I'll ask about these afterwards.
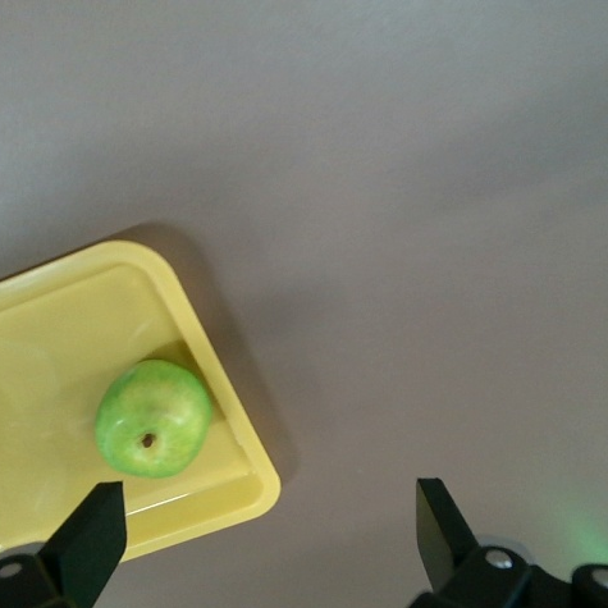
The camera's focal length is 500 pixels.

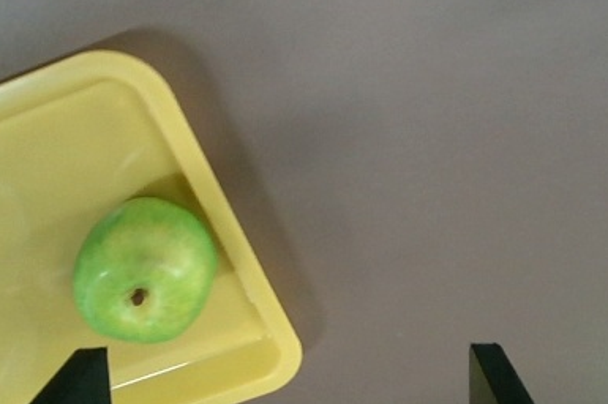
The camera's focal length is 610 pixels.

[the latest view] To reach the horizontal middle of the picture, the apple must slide right.
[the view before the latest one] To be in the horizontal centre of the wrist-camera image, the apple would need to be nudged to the right.
